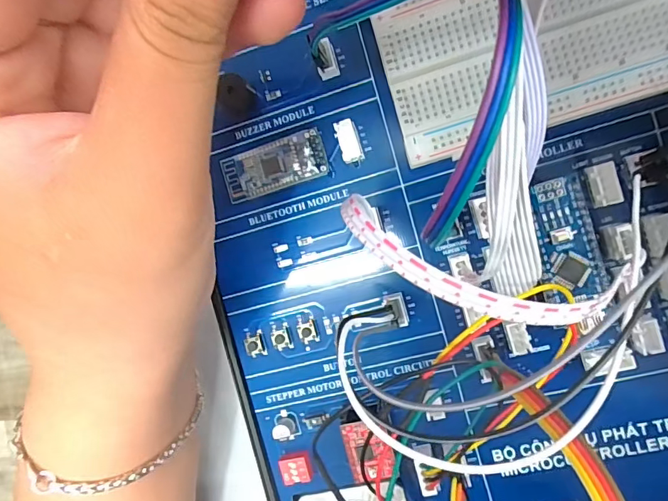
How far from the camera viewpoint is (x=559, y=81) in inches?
5.46

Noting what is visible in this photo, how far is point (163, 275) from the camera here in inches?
3.90

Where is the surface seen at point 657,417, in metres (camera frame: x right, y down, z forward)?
(0.104, 0.054, 0.150)

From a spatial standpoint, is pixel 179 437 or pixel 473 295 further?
pixel 179 437

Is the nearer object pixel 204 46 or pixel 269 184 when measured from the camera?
pixel 204 46

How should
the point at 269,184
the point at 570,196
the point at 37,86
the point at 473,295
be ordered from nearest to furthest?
1. the point at 473,295
2. the point at 37,86
3. the point at 570,196
4. the point at 269,184

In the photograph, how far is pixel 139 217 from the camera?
0.089 meters

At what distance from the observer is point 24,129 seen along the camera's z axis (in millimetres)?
90

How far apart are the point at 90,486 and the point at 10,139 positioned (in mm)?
101

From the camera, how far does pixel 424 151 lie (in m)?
0.146

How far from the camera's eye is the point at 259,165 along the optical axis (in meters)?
0.162

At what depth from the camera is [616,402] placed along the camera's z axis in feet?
0.497

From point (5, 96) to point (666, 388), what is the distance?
19.6 centimetres

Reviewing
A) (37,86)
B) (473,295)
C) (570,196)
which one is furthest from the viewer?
(570,196)

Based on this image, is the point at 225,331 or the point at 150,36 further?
the point at 225,331

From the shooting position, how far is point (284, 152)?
160mm

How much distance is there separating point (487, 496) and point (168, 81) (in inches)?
6.39

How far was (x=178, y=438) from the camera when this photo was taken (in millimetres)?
157

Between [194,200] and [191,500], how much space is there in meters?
0.144

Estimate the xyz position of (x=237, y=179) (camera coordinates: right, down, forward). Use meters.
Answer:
(-0.034, -0.025, 0.165)

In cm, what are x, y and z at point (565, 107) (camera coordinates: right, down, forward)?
(7.0, -4.3, 13.9)

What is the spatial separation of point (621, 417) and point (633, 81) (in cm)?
10.6
